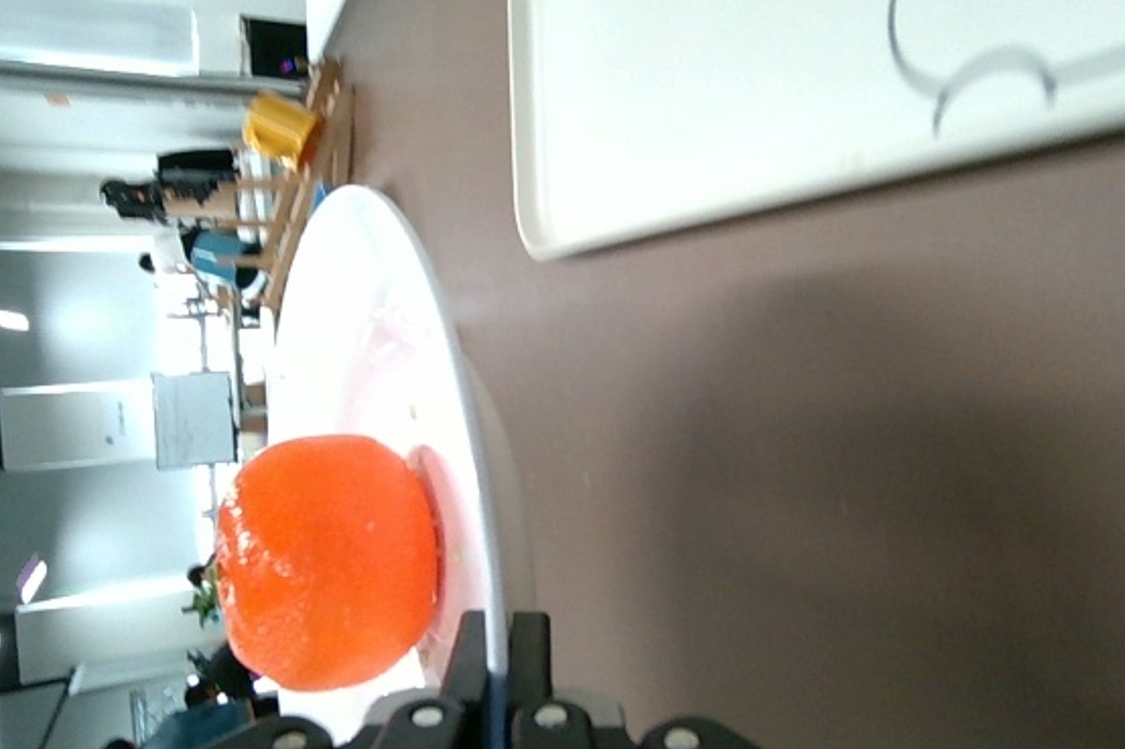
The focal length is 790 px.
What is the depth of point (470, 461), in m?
0.142
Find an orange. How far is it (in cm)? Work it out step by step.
Pixel: (325, 559)
Edge pixels: (300, 690), (358, 435)
Apparent size = √((358 - 300)² + (690 - 435)²) = 262 px
Real size ≈ 7.2 cm
Depth = focal length · real size / apparent size = 790 · 7.2 / 262 = 21.7 cm
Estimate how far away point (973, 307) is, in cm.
18.9
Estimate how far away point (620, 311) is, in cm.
35.2
